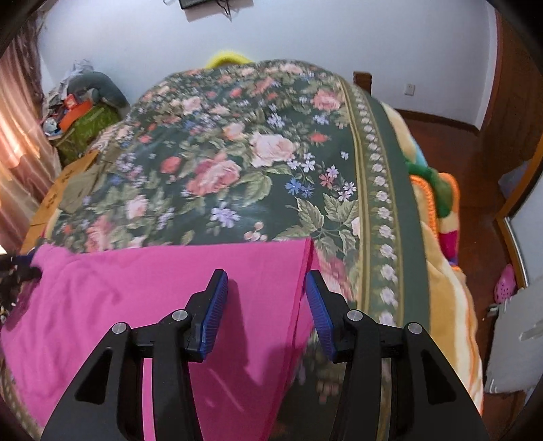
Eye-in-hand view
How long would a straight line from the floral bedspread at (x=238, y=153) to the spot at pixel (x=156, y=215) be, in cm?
11.6 centimetres

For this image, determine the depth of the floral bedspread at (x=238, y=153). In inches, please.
8.9 inches

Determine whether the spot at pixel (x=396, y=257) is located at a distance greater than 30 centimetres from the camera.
No

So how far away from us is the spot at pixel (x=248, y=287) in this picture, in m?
0.134 metres

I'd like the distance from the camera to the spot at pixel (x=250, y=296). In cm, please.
13.0 centimetres

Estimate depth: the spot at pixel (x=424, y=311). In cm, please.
11.6 centimetres

